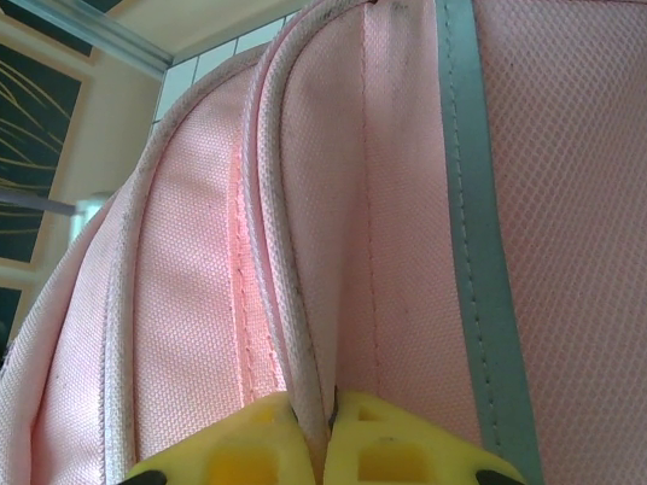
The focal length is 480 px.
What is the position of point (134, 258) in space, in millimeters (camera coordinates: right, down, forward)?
(-45, 4, 111)

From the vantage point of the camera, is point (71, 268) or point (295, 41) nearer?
point (295, 41)

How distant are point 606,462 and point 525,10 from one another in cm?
10.0

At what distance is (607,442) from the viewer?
0.098m

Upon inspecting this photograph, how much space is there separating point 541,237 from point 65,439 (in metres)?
0.122

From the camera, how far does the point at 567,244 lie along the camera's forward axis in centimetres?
10.3

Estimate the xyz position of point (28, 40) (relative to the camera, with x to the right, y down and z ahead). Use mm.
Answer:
(-449, -308, 704)

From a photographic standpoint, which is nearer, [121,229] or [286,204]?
[286,204]

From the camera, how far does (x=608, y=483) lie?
97 mm

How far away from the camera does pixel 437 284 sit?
0.104 metres

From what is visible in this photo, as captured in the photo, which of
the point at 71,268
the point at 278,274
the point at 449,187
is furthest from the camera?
the point at 71,268

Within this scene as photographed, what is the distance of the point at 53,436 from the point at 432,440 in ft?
0.326

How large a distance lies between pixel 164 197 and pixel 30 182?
2.389 feet

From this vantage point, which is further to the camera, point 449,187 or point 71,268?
point 71,268

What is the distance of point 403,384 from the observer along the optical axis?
0.101 metres

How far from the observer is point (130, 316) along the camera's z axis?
0.106 meters

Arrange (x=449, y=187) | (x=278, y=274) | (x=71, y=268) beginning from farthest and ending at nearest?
(x=71, y=268) → (x=449, y=187) → (x=278, y=274)

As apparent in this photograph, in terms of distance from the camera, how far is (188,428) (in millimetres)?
99

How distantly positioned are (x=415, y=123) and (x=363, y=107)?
1.2 centimetres

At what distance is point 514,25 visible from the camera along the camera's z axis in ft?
0.362

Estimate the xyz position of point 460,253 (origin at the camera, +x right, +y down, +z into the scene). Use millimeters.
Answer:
(29, 2, 103)

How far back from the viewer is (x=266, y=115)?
3.75 inches

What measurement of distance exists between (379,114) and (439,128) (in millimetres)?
14
